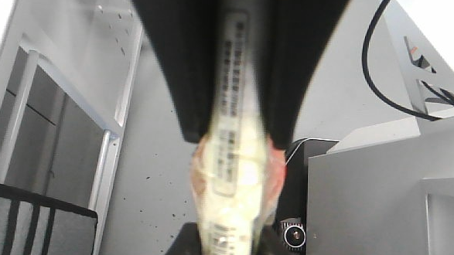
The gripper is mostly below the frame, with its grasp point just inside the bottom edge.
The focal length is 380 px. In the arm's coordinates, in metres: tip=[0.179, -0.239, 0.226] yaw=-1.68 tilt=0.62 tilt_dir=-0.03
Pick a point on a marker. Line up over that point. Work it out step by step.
Marker: pixel (231, 166)
Going straight down, the gripper lands at: (225, 251)
Error right in the picture ≈ 0.001 m
Error up in the picture ≈ 0.020 m
Picture right, in the arm's axes = (cos(yaw), sin(yaw)) = (cos(-1.68), sin(-1.68)) = (-0.109, -0.994)
Picture up, in the arm's axes = (-sin(yaw), cos(yaw)) = (0.994, -0.109)
Move = error right * picture right + error up * picture up = 0.001 * (-0.109, -0.994) + 0.020 * (0.994, -0.109) = (0.020, -0.003) m
Goal = tip + move = (0.179, -0.239) + (0.020, -0.003) = (0.199, -0.242) m
Distance to move = sqrt(0.020^2 + (-0.003)^2) = 0.02022 m
Lined up to begin with (within 0.02 m)? 0.02022 >= 0.02, so no
